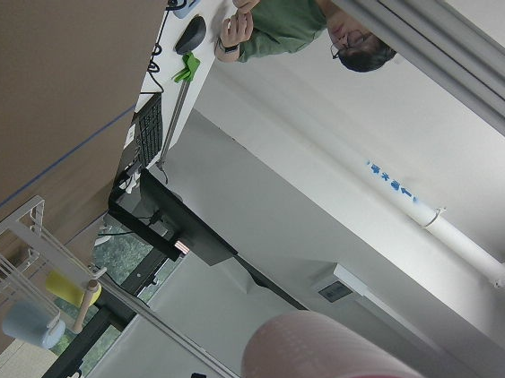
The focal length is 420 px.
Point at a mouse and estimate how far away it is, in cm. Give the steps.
Position in the image: (193, 36)
Opposite edges: (182, 54), (203, 19)
Size in pixels = √((203 - 182)² + (54 - 19)²) = 41 px
Physical size ≈ 9.8 cm
Distance from the camera = focal length × physical size / size in pixels = 420 × 9.8 / 41 = 100.4 cm
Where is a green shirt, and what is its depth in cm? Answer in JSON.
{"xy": [286, 24], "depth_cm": 137.4}
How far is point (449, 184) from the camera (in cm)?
265.9
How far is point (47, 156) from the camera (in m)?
0.618
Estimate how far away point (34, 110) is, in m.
0.507
